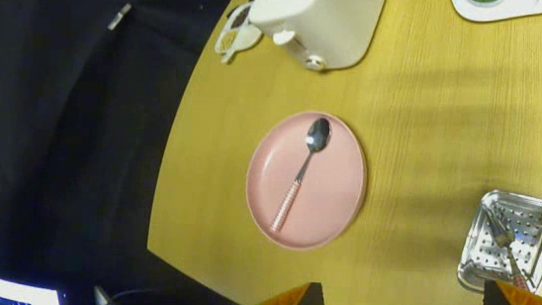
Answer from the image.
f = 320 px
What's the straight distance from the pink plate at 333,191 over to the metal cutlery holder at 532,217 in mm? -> Just about 253 mm.
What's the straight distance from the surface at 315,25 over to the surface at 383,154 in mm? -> Just about 213 mm.
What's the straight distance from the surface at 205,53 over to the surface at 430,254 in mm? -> Just about 768 mm.
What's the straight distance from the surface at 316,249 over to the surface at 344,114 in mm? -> Just about 221 mm.
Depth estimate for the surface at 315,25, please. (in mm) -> About 386 mm from the camera.
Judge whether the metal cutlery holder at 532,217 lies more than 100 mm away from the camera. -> yes
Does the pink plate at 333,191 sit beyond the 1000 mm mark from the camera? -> no
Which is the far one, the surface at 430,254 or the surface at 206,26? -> That would be the surface at 206,26.
